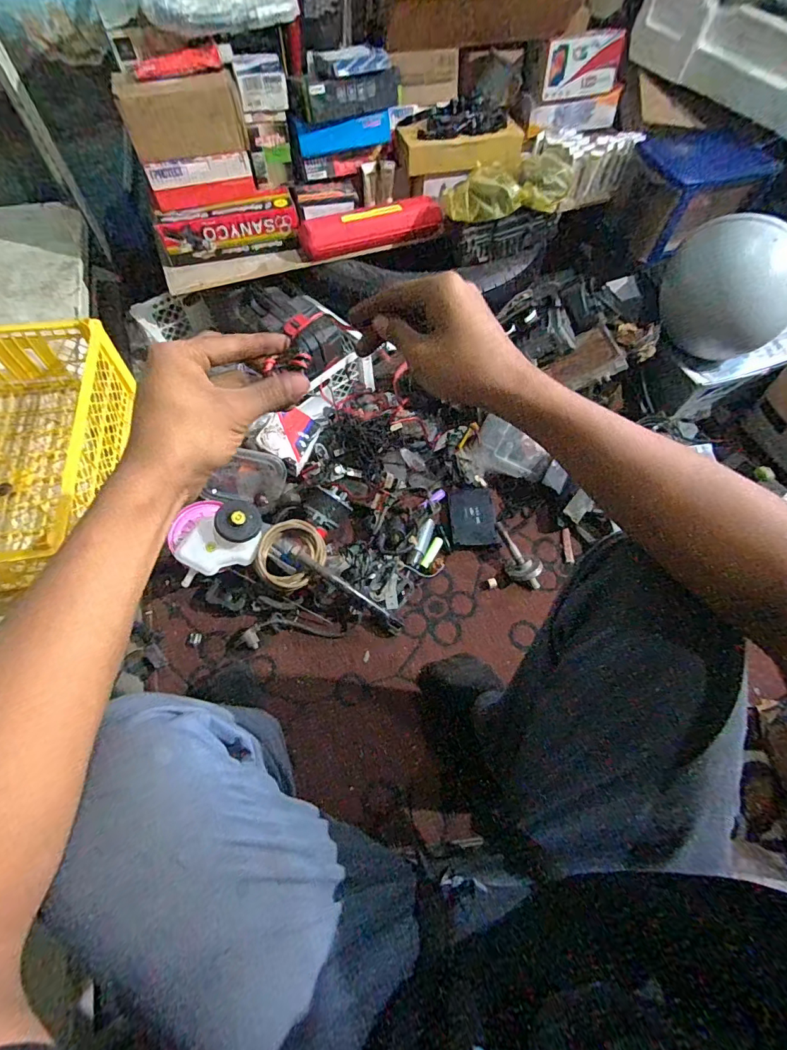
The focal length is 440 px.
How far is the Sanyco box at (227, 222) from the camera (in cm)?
86.9
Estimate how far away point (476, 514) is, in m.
0.888
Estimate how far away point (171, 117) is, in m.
0.707
